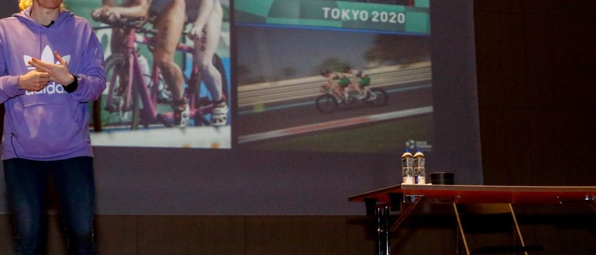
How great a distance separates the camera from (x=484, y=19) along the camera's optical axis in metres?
5.52

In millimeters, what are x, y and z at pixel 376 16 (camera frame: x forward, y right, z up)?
(5136, 524, 734)

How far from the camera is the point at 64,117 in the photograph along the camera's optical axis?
234 centimetres

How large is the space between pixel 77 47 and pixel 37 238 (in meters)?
0.62

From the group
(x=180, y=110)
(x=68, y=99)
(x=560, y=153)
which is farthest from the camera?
(x=560, y=153)

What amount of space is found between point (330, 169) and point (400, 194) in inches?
68.4

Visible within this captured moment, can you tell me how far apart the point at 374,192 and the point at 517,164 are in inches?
95.2

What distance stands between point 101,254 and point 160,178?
562mm

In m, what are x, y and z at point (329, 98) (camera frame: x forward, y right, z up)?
(4.99, 0.20, 0.19)

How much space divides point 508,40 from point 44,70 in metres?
4.06

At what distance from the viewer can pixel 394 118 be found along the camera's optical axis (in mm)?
5112

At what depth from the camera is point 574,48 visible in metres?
5.70

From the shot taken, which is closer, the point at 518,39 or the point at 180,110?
the point at 180,110

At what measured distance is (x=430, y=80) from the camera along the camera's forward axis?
5261 mm

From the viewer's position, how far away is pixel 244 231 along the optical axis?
486cm

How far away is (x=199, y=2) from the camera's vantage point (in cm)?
474

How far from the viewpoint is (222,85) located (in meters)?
4.75

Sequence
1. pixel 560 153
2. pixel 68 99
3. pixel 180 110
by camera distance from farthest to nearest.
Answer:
1. pixel 560 153
2. pixel 180 110
3. pixel 68 99

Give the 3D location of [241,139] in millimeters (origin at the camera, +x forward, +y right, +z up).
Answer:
(4773, -347, -72)

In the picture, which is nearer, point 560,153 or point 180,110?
point 180,110

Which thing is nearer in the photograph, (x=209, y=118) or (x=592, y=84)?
(x=209, y=118)

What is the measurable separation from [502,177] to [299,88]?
1.63 metres

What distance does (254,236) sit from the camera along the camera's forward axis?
16.0 feet
